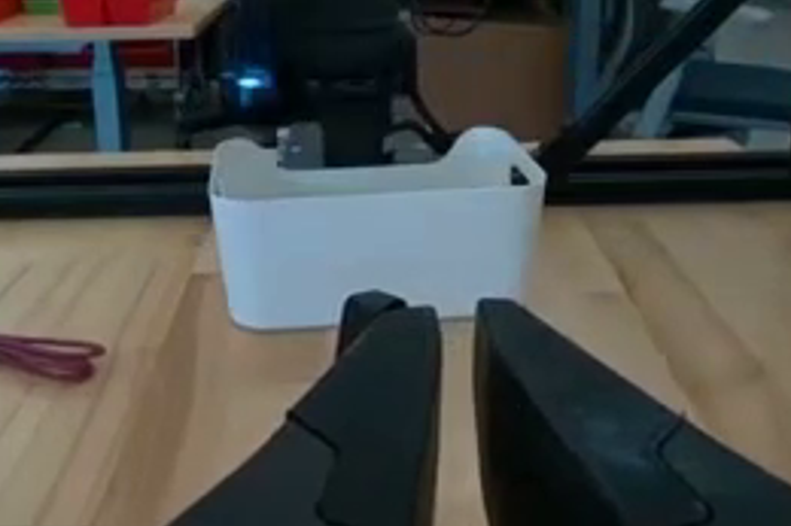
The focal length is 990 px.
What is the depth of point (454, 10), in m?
2.634
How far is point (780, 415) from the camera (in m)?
0.476
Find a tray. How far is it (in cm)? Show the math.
Position in the image: (375, 220)
Opposite edges: (218, 236), (541, 223)
Apparent size = √((541 - 218)² + (236 - 223)²) = 323 px
Actual size ≈ 18.2 cm
Distance from the camera = focal length × actual size / apparent size = 990 × 18.2 / 323 = 55.8 cm
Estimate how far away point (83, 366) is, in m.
0.527
